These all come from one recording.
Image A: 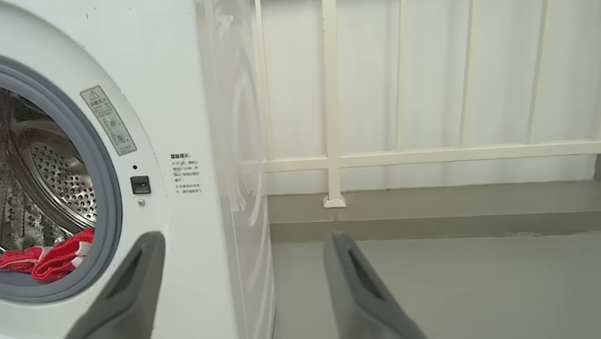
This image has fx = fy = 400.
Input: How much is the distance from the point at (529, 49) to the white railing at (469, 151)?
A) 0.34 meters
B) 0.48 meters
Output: A
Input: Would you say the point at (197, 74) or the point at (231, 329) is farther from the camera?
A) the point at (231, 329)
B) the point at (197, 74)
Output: A
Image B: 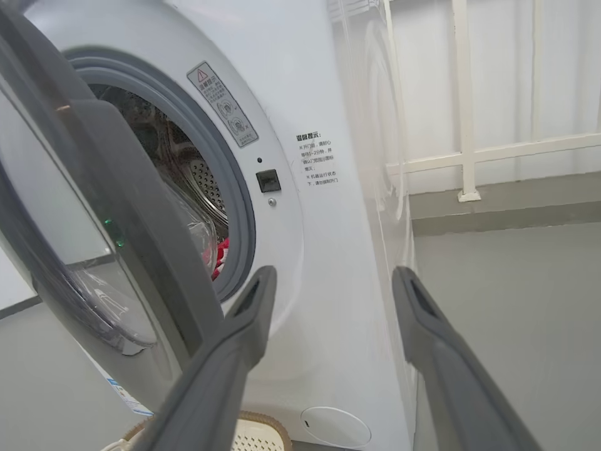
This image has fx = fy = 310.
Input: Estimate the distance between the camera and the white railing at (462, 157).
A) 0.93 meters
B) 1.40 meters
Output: A
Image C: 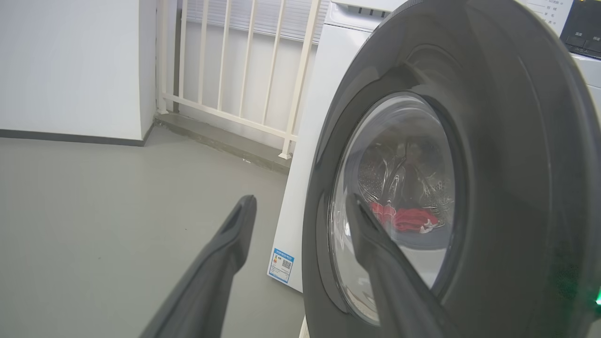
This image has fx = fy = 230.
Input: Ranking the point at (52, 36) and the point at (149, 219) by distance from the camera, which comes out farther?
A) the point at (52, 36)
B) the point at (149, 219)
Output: A
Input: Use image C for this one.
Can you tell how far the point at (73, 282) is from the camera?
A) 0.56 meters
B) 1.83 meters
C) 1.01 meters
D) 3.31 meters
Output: A
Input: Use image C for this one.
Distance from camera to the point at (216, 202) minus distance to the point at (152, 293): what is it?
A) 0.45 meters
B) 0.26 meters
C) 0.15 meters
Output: A
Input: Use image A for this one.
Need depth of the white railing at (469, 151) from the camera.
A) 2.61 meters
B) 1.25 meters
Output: B
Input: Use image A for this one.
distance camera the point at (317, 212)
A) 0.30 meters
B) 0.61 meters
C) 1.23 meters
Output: C
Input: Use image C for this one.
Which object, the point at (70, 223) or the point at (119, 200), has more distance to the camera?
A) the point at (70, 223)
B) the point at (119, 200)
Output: B
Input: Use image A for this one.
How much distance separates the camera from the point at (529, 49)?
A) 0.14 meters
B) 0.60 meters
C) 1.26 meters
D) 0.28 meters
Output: C
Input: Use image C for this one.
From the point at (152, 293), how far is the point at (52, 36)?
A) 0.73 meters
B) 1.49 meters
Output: B
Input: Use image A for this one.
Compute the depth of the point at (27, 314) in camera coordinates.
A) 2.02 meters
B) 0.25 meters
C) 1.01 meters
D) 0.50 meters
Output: D
